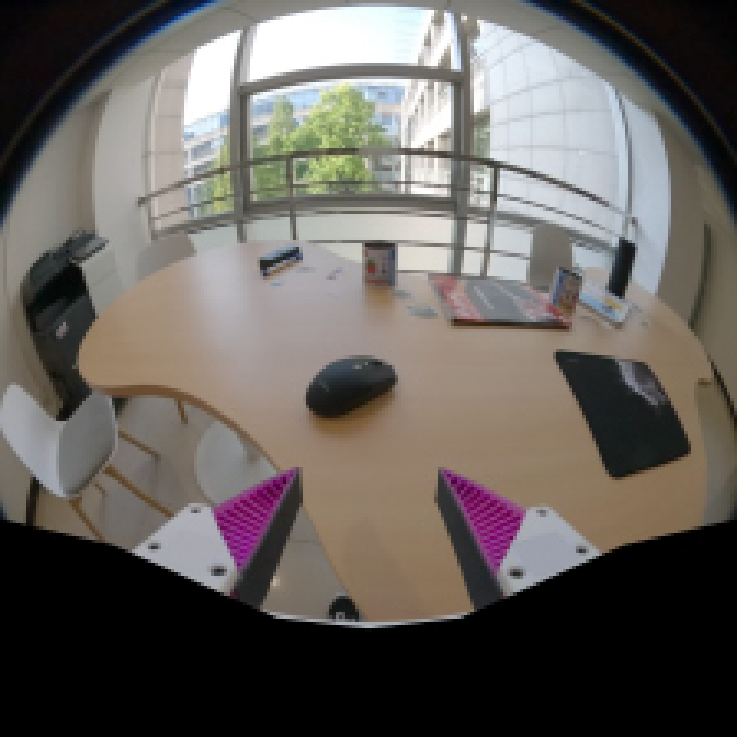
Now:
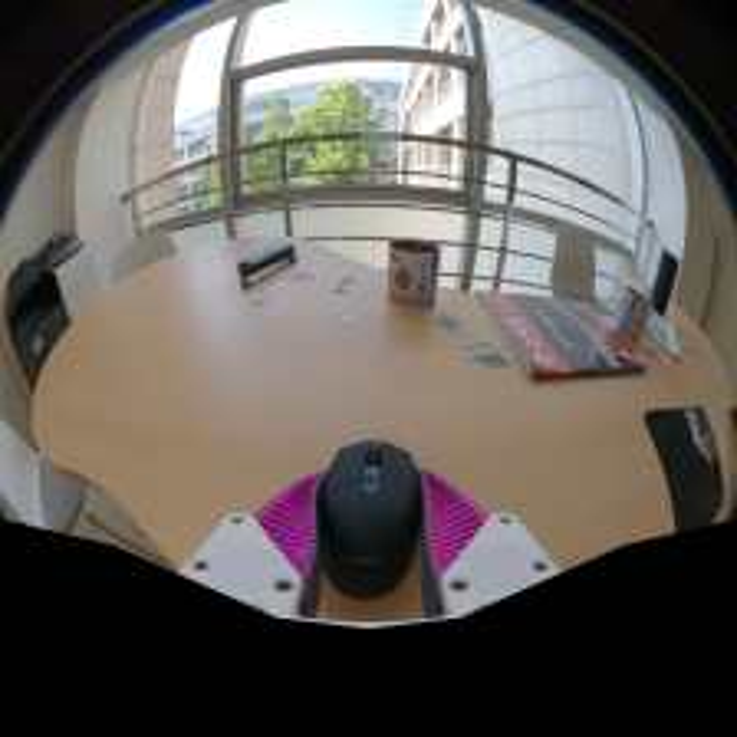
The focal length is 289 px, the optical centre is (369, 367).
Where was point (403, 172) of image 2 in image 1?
[397, 182]
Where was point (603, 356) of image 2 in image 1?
[524, 315]
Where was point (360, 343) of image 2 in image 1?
[340, 305]
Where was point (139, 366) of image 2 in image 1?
[190, 323]
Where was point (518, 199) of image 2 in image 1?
[501, 203]
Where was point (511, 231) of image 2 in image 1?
[495, 233]
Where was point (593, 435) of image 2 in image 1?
[494, 356]
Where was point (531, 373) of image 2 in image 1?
[451, 320]
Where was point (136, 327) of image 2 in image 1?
[181, 302]
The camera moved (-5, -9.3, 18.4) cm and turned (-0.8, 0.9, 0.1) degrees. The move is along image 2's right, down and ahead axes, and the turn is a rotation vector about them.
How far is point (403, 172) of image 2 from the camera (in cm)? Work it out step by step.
In image 1: (397, 182)
Lens distortion: too large to triangulate
Depth by eye ≈ 135.8 cm
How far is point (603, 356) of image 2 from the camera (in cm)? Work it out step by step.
In image 1: (524, 315)
Lens distortion: too large to triangulate
Depth by eye ≈ 31.0 cm
